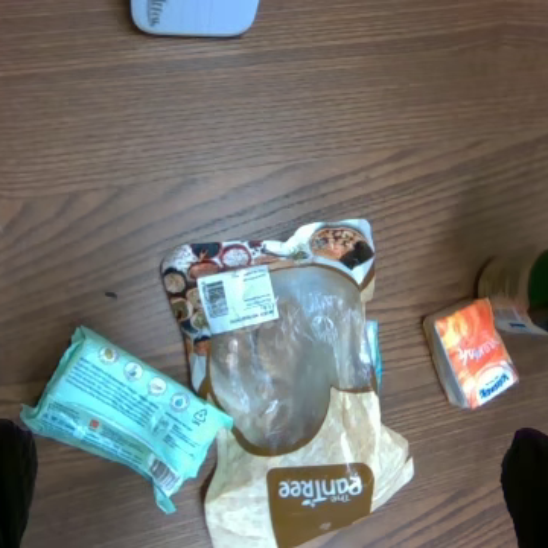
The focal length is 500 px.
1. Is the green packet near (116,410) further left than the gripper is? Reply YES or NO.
YES.
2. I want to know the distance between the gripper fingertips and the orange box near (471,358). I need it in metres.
0.328 meters.
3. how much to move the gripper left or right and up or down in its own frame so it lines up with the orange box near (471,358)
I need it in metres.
It's 0.159 meters right and 0.153 meters down.
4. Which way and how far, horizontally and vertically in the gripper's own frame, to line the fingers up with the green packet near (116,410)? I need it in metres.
You'd move 0.097 meters left and 0.149 meters down.
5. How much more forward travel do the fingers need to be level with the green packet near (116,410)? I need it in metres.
The green packet near (116,410) is 0.179 meters ahead.
